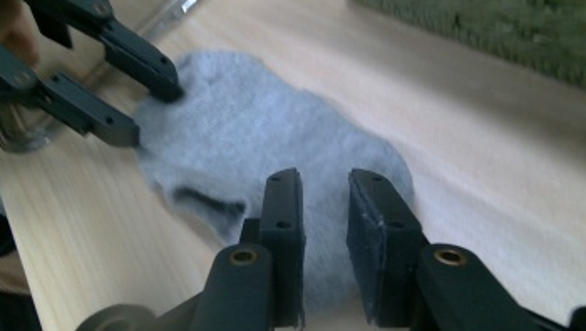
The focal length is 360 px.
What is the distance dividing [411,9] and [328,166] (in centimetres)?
7.8

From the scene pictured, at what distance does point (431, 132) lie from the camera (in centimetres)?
12.9

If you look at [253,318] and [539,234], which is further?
[539,234]

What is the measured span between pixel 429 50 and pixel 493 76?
1.05 inches

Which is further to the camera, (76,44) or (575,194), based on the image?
(76,44)

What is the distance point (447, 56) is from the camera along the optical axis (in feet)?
0.465

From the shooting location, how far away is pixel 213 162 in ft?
0.489

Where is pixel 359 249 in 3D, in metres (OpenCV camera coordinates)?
(0.015, 0.020, 0.085)

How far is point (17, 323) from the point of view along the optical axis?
0.786ft

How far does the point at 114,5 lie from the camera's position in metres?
0.262

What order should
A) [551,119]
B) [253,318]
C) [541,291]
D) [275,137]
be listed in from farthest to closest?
[275,137] > [551,119] > [541,291] > [253,318]

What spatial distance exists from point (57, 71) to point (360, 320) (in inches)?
9.96

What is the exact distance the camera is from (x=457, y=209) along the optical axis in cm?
11.3

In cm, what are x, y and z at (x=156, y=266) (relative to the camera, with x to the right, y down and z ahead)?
(-5.5, 4.1, 14.4)

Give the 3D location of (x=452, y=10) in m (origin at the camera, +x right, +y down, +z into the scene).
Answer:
(0.058, -0.056, 0.133)

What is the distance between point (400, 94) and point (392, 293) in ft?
0.296

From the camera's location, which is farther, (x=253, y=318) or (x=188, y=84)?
(x=188, y=84)

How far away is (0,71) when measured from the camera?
14.1cm

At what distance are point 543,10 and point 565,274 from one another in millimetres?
76

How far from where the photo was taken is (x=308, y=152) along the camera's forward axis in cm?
13.1

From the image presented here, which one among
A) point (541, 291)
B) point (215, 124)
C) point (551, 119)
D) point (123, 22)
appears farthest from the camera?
point (123, 22)

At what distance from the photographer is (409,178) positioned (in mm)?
122

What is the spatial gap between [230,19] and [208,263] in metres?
0.139
